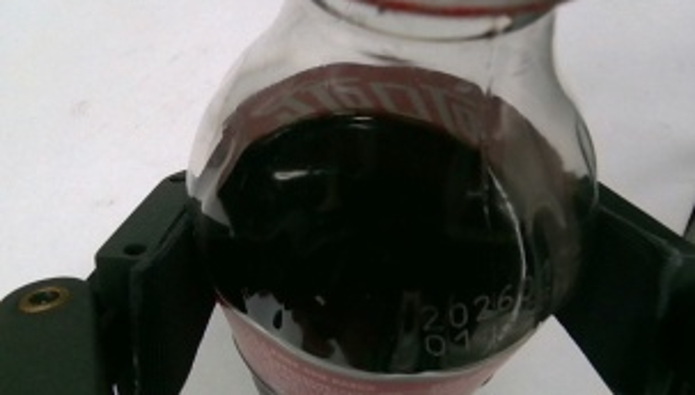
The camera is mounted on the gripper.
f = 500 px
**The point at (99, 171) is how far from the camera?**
236 mm.

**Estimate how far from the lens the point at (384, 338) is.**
69 mm.

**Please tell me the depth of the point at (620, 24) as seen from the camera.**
337 mm.

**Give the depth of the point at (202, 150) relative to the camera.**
81 mm.

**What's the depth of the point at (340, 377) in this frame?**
74 mm.

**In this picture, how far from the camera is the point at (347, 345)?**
70 mm.

